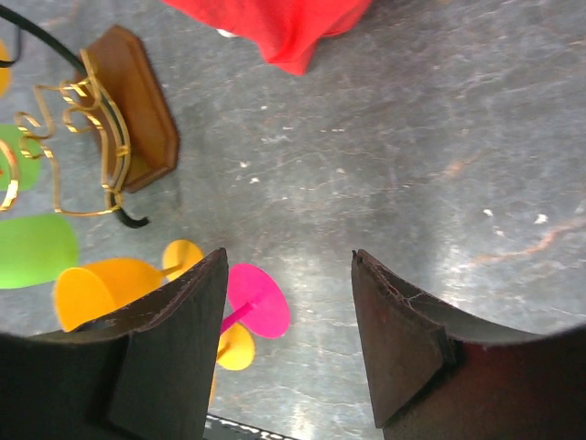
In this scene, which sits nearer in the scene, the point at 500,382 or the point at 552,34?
the point at 500,382

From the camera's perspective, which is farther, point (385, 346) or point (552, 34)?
point (552, 34)

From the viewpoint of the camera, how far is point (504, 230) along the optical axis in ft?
1.19

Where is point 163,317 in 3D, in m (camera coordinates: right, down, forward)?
(-0.029, 0.022, 0.081)

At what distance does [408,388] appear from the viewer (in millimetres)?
79

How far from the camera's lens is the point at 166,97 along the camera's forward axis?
48.5cm

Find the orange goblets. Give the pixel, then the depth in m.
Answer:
(92,292), 0.401 m

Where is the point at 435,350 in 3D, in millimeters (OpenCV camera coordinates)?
(26, 23, 65)

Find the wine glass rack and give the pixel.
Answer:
(100, 137)

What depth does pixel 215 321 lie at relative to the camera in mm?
125

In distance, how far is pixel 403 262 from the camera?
0.40m

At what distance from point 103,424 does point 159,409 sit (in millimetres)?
18

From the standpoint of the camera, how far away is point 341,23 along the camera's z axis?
0.33m

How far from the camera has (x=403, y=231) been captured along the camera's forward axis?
0.40 m

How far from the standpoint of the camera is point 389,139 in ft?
1.28

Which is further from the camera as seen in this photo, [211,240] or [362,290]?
[211,240]

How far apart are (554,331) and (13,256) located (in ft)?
1.87

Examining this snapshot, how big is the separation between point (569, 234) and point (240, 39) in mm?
418

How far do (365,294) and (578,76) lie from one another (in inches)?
13.78
